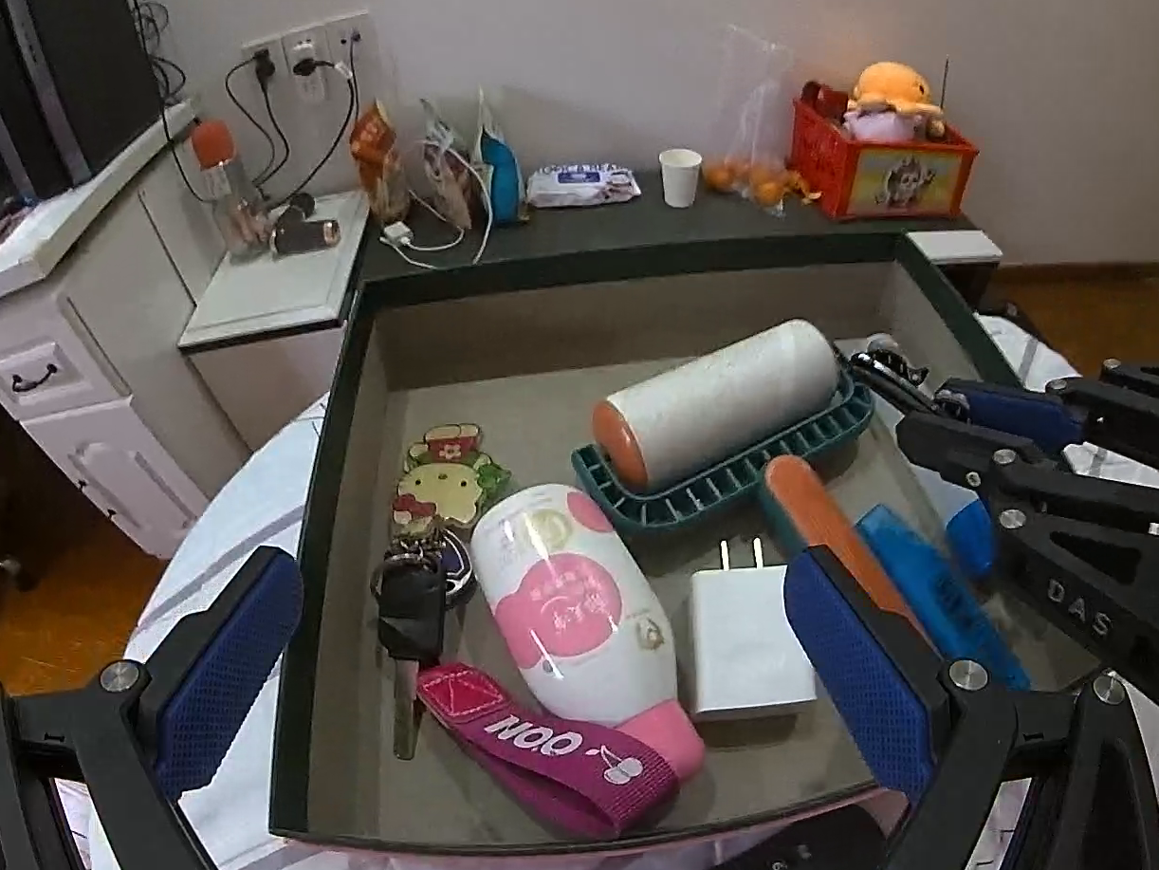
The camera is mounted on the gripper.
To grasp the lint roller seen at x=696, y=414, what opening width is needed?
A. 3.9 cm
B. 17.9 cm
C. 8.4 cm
A. 3.9 cm
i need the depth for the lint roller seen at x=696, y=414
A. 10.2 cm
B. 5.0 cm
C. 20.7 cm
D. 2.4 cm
C. 20.7 cm
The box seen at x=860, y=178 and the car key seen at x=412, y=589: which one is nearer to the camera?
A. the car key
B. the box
A. the car key
